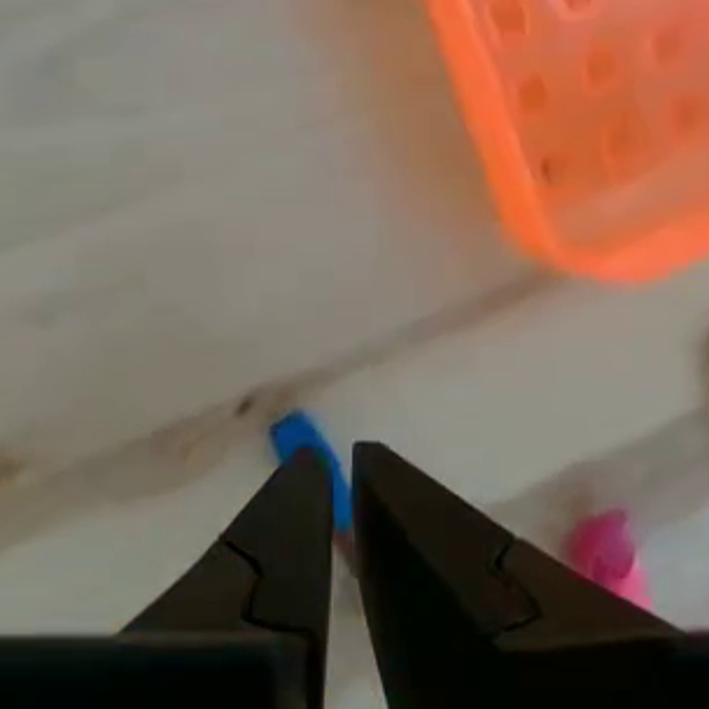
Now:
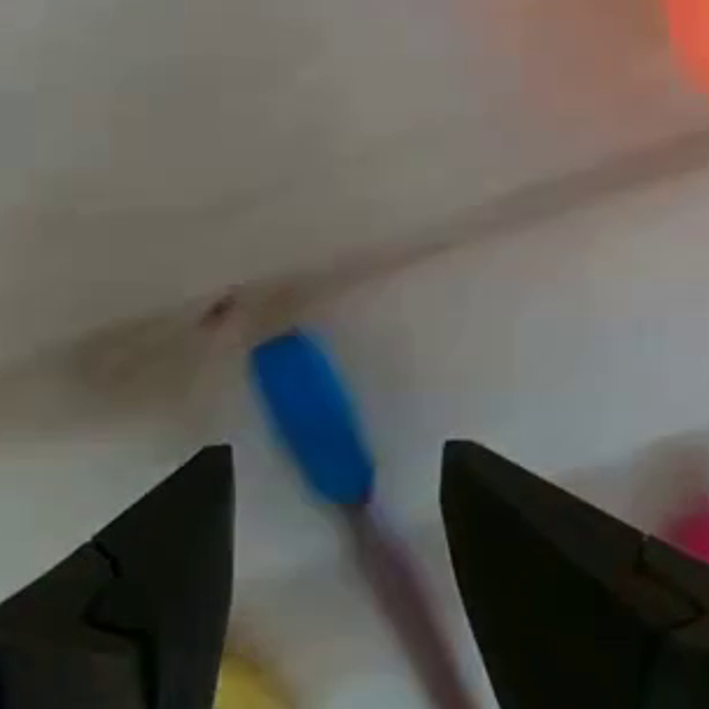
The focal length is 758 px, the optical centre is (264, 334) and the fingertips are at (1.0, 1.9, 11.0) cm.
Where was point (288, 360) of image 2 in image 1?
[293, 433]
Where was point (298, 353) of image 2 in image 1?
[298, 427]
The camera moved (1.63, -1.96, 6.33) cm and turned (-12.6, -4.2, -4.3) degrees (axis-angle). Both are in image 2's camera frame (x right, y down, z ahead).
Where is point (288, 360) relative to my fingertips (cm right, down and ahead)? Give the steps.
Match in image 1: (293, 433)
Lens distortion: small
Without the rotation = (293, 433) rotated by (12.6, 4.2, 4.3) degrees = (348, 270)
Disparity in y = 270 - 360 = -90 px
Pixels from centre = 270 - 334 = -64 px
Depth = (focal length × move down - pixels from centre × move ahead) / disparity = (758 × (-1.96) - (-64) × 6.33) / (-90) = (-1485.68 - (-405.12)) / (-90) = -1080.56 / (-90) = 12.0 cm
Right of the camera = (x - centre x) × depth / focal length = (288 - 264) × 12.0 / 758 = 0.4 cm
Down from the camera = (y - centre y) × depth / focal length = (360 - 334) × 12.0 / 758 = 0.4 cm
From the fingertips = (right, down, depth) - fingertips = (0.4, 0.4, 12.0) - (1.0, 1.9, 11.0) = (-0.6, -1.5, 1.0) cm
Would the fingertips close on that exact spot? maybe
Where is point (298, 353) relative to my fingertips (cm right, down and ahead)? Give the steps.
Match in image 1: (298, 427)
Lens distortion: small
Without the rotation = (298, 427) rotated by (12.6, 4.2, 4.3) degrees = (353, 264)
Disparity in y = 264 - 353 = -89 px
Pixels from centre = 264 - 334 = -70 px
Depth = (focal length × move down - pixels from centre × move ahead) / disparity = (758 × (-1.96) - (-70) × 6.33) / (-89) = (-1485.68 - (-443.1)) / (-89) = -1042.58 / (-89) = 11.7 cm
Right of the camera = (x - centre x) × depth / focal length = (298 - 264) × 11.7 / 758 = 0.5 cm
Down from the camera = (y - centre y) × depth / focal length = (353 - 334) × 11.7 / 758 = 0.3 cm
From the fingertips = (right, down, depth) - fingertips = (0.5, 0.3, 11.7) - (1.0, 1.9, 11.0) = (-0.5, -1.6, 0.7) cm
Would the fingertips close on that exact spot? maybe
